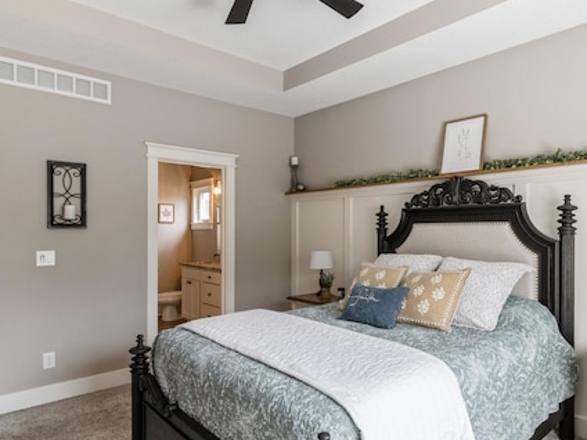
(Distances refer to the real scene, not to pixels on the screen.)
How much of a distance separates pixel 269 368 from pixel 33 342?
270 centimetres

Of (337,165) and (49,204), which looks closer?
(49,204)

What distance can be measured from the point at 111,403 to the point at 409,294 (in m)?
2.61

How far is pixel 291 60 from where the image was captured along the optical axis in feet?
13.5

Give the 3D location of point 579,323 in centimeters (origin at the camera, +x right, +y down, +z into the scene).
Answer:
(200, 72, 272)

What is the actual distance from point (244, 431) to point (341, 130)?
3604 mm

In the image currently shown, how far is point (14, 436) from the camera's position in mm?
3014

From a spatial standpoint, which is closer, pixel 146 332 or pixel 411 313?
pixel 411 313

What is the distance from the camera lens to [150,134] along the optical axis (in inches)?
166

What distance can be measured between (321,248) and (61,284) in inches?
99.1

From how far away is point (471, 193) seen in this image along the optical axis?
3.21 m

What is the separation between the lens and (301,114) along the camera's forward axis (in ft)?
16.9

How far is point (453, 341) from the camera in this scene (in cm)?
217

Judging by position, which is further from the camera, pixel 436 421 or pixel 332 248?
pixel 332 248

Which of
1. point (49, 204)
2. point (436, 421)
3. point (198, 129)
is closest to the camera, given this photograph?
point (436, 421)

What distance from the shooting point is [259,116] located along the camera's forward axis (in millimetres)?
5011

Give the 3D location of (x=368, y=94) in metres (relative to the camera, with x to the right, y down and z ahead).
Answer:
(0.80, -1.29, 4.37)

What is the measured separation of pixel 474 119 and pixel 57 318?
387 cm

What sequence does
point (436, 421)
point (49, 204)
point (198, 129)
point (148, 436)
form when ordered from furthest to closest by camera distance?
point (198, 129)
point (49, 204)
point (148, 436)
point (436, 421)

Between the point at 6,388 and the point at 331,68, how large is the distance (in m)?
3.73

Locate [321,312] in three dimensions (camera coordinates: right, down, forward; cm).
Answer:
(22, 68, 303)

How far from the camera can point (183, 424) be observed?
6.74 feet

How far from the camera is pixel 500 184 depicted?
3.15 m
